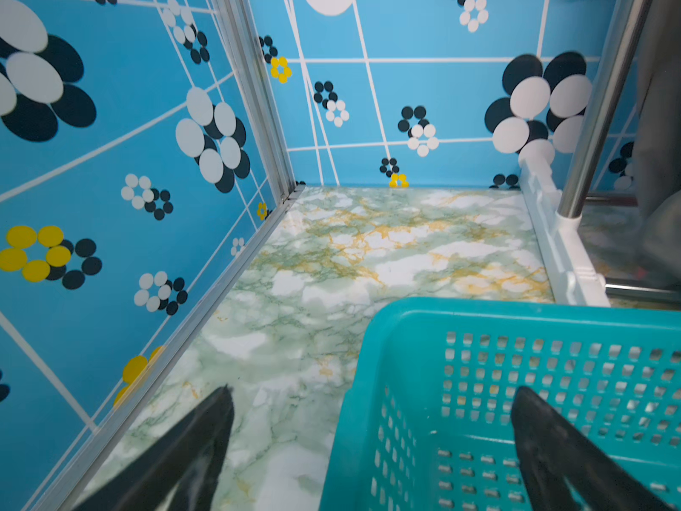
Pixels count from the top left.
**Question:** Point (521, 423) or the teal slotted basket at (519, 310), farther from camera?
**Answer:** the teal slotted basket at (519, 310)

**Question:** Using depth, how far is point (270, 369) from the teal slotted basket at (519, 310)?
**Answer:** 22.7 cm

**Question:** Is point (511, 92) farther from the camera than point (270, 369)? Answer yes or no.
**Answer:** yes

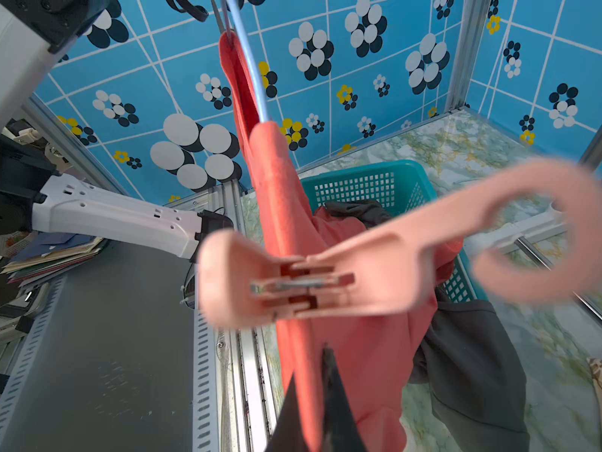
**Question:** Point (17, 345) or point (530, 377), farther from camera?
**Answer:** point (17, 345)

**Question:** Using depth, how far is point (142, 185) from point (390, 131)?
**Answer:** 76.4 cm

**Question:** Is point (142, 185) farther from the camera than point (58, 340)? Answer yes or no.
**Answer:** yes

